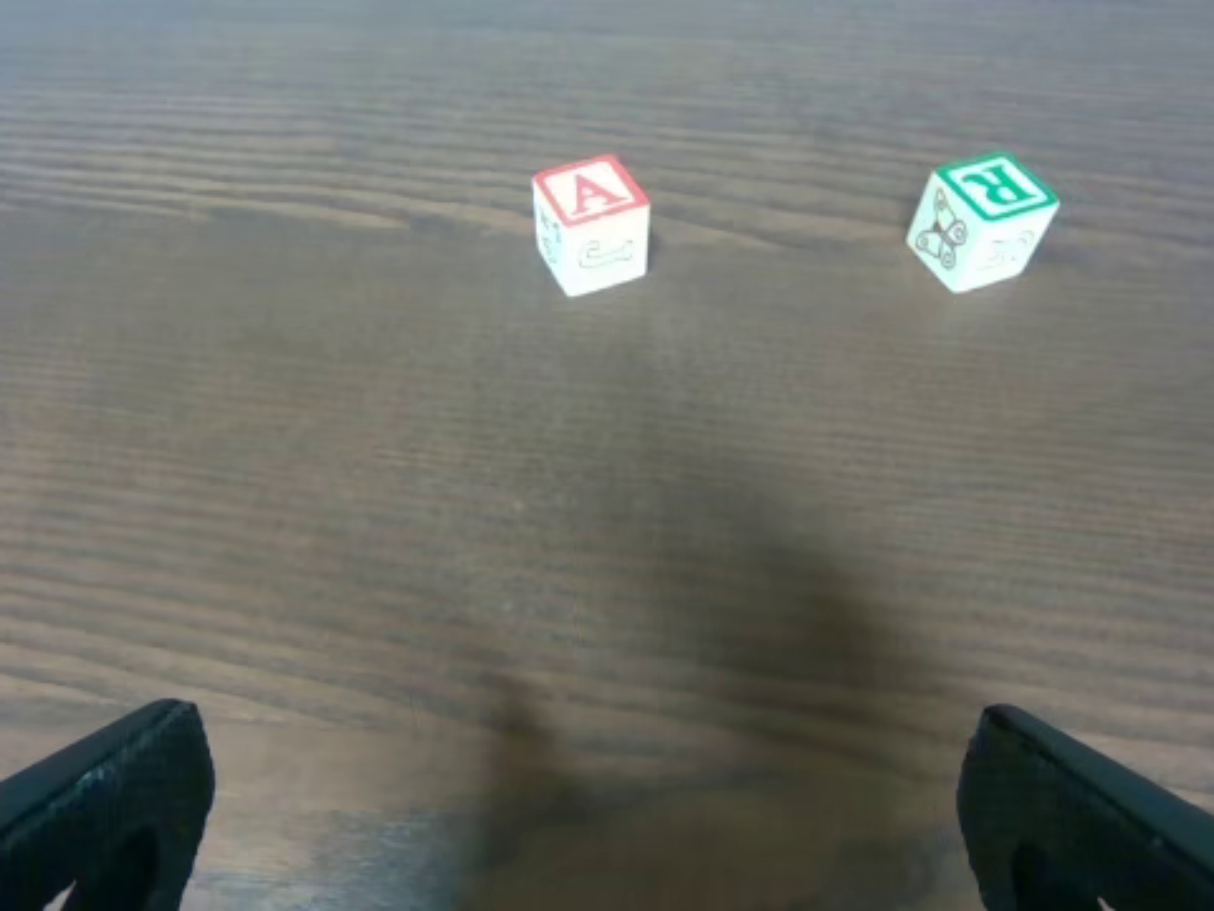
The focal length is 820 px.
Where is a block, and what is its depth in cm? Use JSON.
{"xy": [590, 203], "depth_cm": 25.8}
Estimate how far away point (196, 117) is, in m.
0.341
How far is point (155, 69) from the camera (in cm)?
36.3
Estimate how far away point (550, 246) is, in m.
0.273
